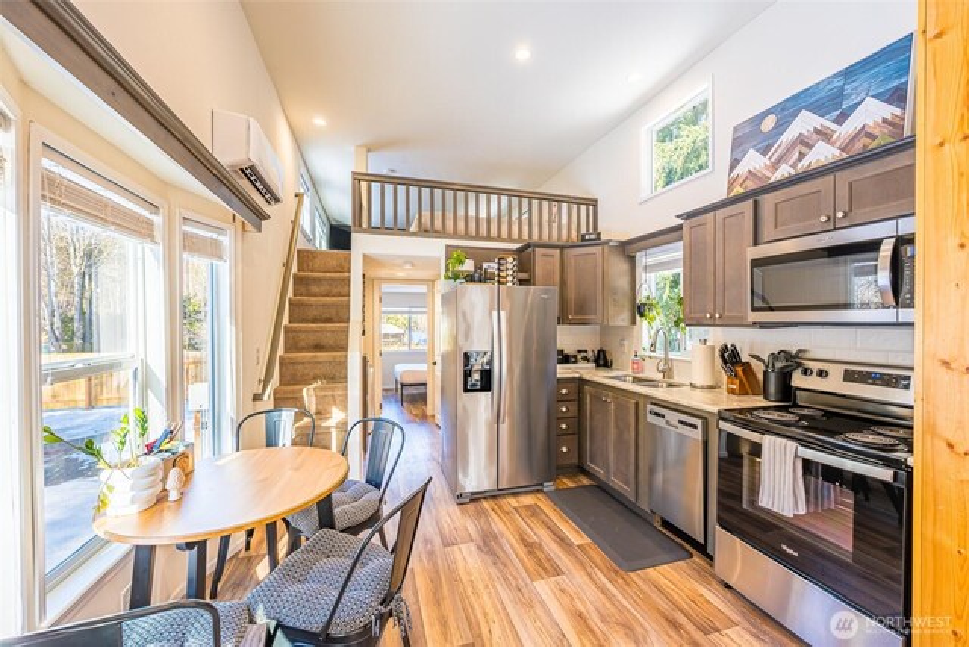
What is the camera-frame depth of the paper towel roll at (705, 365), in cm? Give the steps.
Edges: (703, 341), (703, 388)
True size across the view ≈ 36.0 cm
Size in the image = 388 − 341 = 47 px
Focal length ≈ 370 px
Distance from the camera = focal length × true size ÷ size in the image = 370 × 36.0 ÷ 47 = 283.4 cm
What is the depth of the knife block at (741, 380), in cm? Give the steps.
Edges: (725, 380), (760, 380)
True size across the view ≈ 23.9 cm
Size in the image = 760 − 725 = 35 px
Distance from the camera = focal length × true size ÷ size in the image = 370 × 23.9 ÷ 35 = 252.7 cm
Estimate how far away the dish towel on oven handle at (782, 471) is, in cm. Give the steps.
Edges: (786, 439), (781, 515)
True size across the view ≈ 35.9 cm
Size in the image = √((786 − 781)² + (515 − 439)²) = 76 px
Distance from the camera = focal length × true size ÷ size in the image = 370 × 35.9 ÷ 76 = 174.8 cm
